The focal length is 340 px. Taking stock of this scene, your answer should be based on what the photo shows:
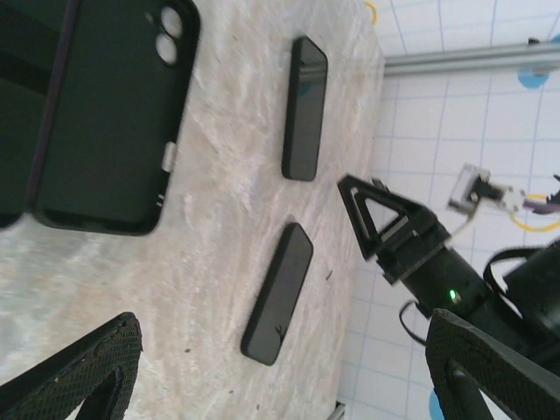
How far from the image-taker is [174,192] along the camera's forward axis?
0.765 ft

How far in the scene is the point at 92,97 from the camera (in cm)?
17.2

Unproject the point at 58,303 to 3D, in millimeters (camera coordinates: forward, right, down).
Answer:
(172, -112, 46)

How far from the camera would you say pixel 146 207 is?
21.1 cm

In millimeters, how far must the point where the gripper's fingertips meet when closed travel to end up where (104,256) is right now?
139

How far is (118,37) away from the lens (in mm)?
181

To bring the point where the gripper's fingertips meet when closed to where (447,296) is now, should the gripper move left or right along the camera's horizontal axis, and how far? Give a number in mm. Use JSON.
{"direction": "right", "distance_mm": 139}

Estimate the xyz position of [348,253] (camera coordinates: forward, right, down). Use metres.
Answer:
(0.615, 0.125, 0.074)

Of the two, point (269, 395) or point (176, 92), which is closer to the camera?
point (176, 92)

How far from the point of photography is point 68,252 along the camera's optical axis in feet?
0.57

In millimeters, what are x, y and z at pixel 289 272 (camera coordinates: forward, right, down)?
(382, 11, 68)

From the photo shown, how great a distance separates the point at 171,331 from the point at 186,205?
0.09 metres

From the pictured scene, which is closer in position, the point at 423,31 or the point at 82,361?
the point at 82,361

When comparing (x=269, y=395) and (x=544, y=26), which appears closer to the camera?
(x=269, y=395)

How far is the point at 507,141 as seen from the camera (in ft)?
2.11

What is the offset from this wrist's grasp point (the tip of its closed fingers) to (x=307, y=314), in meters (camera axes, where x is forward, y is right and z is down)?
(0.379, 0.038, 0.109)

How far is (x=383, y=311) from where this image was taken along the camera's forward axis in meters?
0.71

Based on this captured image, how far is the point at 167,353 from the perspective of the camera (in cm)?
24.4

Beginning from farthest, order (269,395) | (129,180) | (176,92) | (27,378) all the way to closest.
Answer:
(269,395), (176,92), (129,180), (27,378)

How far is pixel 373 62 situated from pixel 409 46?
12.6 cm

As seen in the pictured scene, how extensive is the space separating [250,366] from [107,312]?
195 millimetres

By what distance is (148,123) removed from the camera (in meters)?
0.20

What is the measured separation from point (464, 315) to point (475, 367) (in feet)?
0.79

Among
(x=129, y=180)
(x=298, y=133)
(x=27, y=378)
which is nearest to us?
(x=27, y=378)

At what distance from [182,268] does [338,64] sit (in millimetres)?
364

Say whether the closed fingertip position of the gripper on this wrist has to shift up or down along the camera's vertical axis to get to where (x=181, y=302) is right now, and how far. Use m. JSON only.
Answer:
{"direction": "down", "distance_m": 0.033}

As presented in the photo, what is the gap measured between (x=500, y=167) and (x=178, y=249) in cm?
64.4
